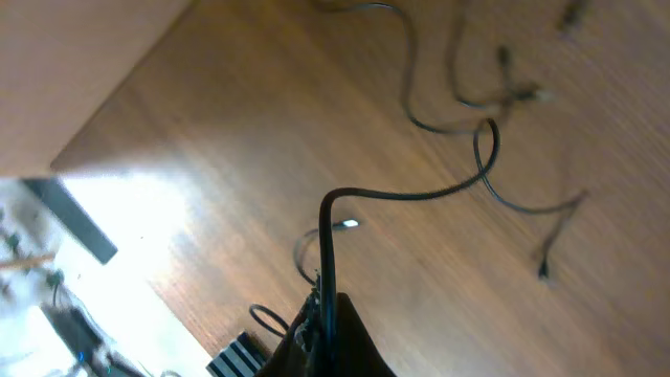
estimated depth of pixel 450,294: 406 mm
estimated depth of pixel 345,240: 421 mm
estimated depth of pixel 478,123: 395 mm
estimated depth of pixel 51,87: 387 mm
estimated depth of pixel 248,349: 435 mm
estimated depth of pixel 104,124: 459 mm
